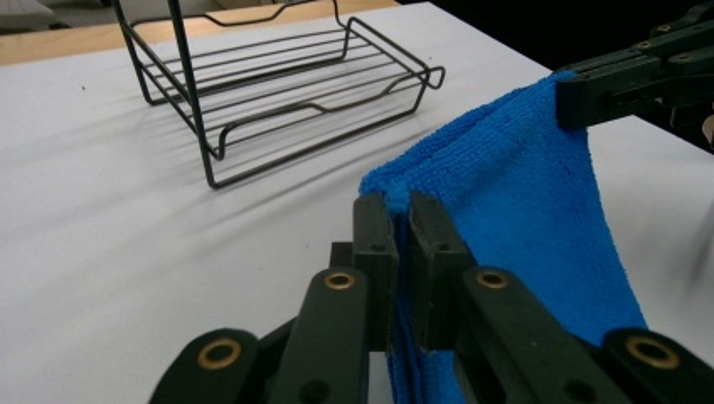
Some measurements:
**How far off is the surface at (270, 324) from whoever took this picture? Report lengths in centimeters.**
18.4 cm

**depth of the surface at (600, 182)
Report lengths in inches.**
12.4 in

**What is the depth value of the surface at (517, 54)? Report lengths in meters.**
0.478 m

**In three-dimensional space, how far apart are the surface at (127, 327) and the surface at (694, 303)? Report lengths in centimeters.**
33.7 cm

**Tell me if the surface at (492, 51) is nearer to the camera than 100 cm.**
Yes

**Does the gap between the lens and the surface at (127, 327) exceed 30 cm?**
No

